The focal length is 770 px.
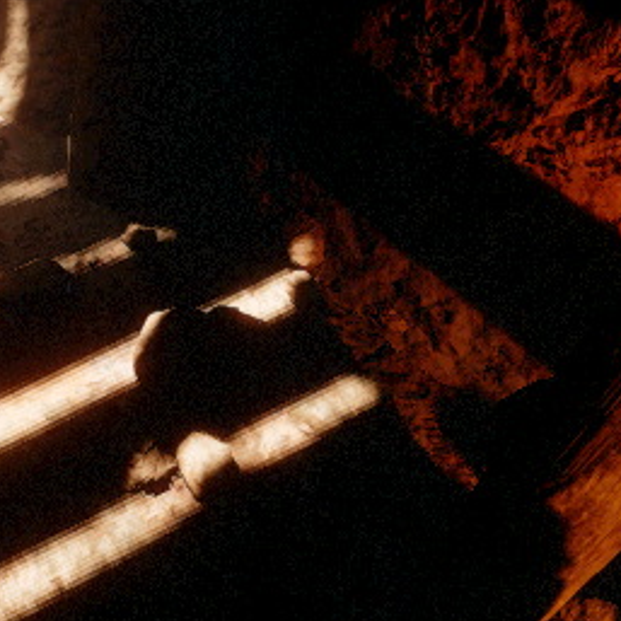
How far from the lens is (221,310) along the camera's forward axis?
2427mm

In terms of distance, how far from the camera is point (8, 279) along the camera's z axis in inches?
91.8

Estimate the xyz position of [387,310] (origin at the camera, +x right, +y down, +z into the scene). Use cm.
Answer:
(27, 1, 282)

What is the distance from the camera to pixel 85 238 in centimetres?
270

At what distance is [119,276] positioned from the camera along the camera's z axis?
8.62 feet

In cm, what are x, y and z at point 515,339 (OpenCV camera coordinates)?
(67, 10, 260)

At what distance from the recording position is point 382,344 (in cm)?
283

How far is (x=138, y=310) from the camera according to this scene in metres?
2.55

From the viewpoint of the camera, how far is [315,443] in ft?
7.82

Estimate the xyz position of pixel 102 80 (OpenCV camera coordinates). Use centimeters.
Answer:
(-70, -77, 259)

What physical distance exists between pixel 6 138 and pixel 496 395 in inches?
81.7

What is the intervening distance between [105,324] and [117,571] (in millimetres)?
854

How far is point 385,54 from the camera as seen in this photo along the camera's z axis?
2.46 metres

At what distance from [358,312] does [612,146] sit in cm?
106

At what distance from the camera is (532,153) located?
2304mm

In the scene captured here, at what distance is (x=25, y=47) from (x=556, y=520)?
2580 mm
